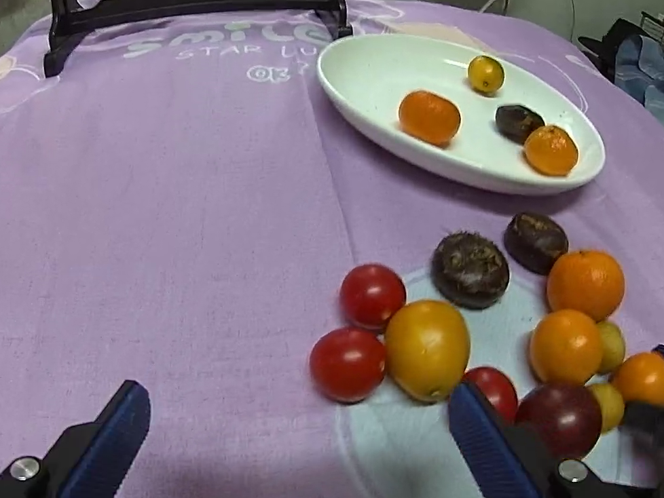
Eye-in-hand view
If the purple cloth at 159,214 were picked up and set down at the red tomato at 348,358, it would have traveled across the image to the right.
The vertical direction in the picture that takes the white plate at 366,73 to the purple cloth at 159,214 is down.
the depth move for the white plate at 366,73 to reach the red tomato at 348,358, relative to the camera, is closer
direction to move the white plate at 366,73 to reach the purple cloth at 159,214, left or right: left
